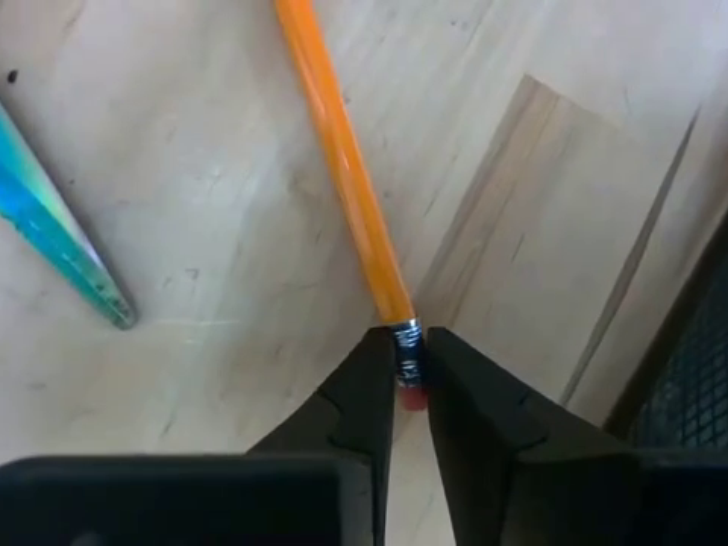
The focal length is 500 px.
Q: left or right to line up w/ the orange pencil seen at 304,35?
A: Hmm, left.
